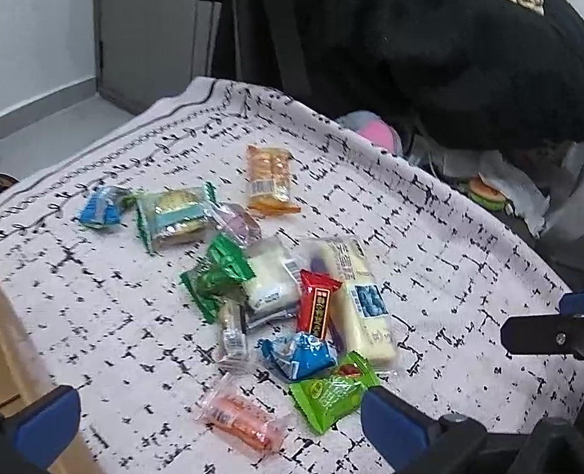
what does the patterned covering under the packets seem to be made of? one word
fabric
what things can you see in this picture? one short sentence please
there are several colorful wrapped snacks on a white and black patterned cloth, with parts of a gripper at the edges.
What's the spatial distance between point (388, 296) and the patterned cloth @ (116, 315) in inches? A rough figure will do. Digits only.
9
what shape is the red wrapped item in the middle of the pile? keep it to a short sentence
it's a narrow, elongated rectangle.
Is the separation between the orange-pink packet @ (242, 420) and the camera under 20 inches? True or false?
true
